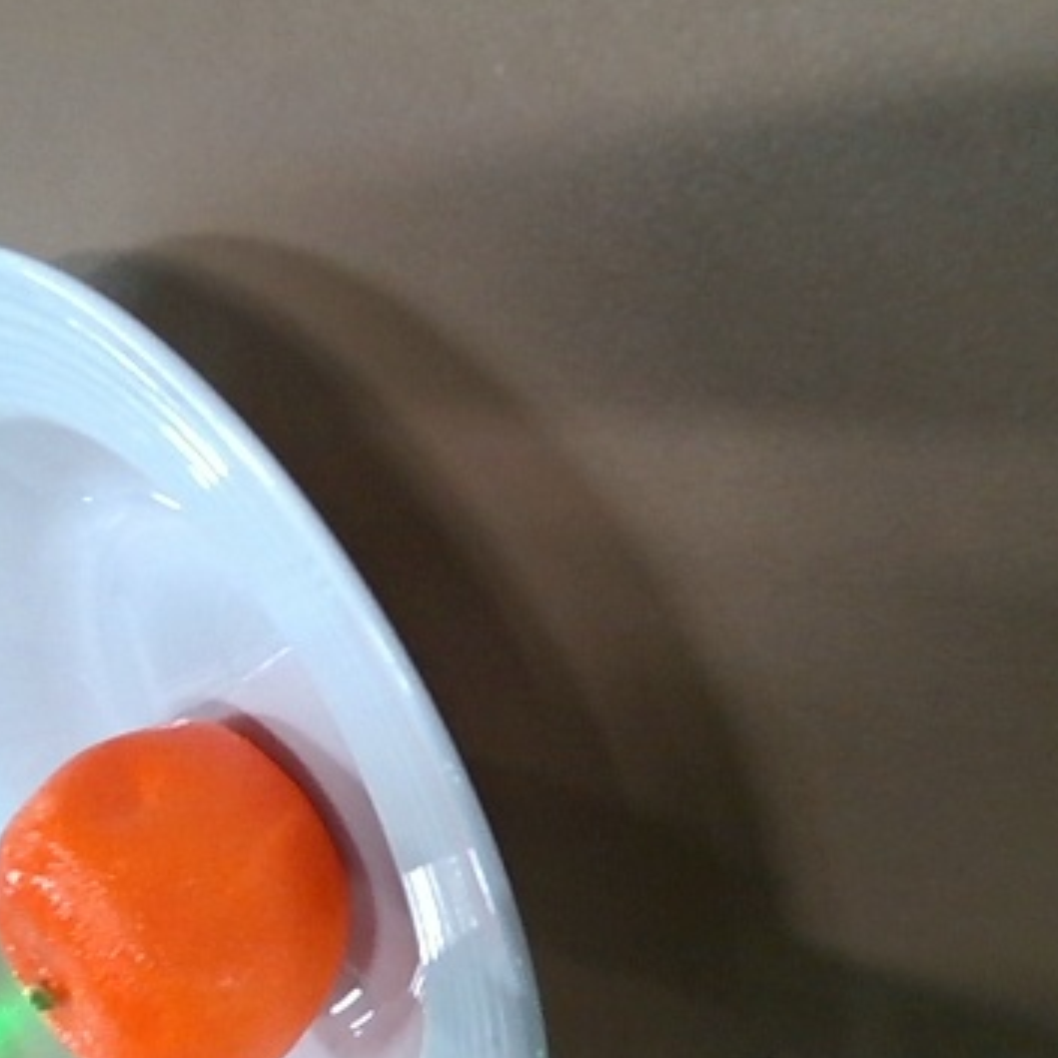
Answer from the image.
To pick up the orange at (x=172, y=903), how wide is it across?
2.6 inches
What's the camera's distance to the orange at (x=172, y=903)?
8.1 inches
